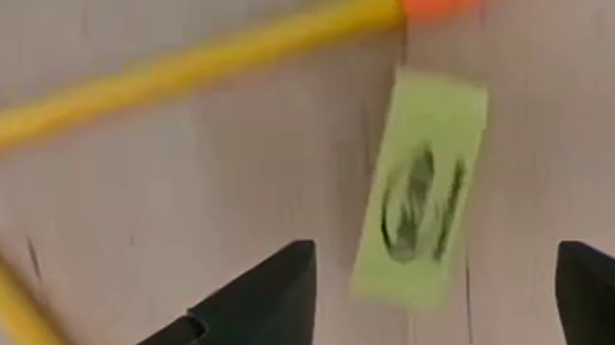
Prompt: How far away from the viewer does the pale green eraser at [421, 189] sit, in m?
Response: 0.12

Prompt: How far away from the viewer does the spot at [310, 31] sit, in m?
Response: 0.12

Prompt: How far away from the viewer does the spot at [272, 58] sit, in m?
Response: 0.12

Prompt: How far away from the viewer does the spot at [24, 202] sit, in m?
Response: 0.14

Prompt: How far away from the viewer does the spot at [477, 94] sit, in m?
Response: 0.12

